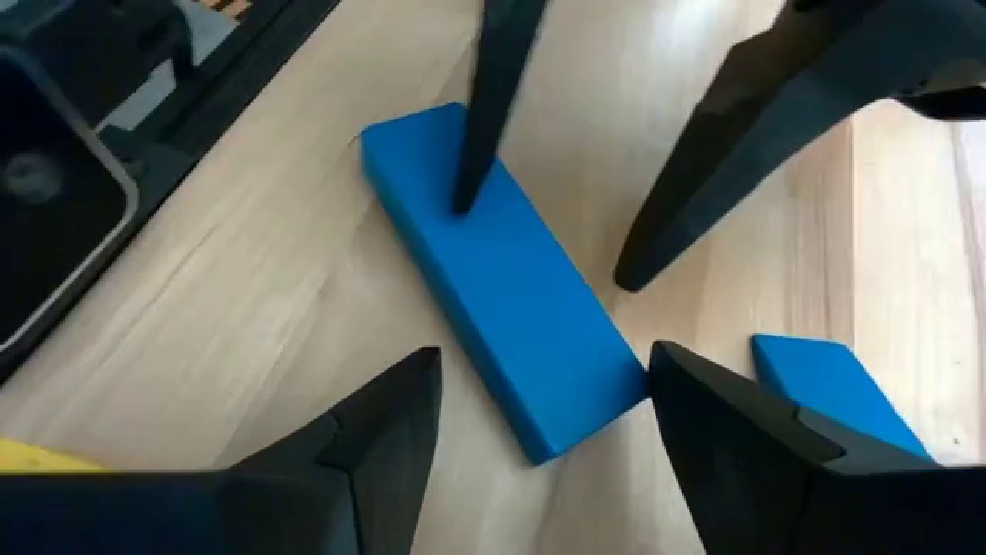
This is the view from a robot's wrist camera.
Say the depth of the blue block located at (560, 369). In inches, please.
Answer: Approx. 4.0 inches
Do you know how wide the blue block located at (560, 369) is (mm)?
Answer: Approx. 29 millimetres
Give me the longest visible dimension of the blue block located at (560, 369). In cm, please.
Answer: Approx. 8.3 centimetres
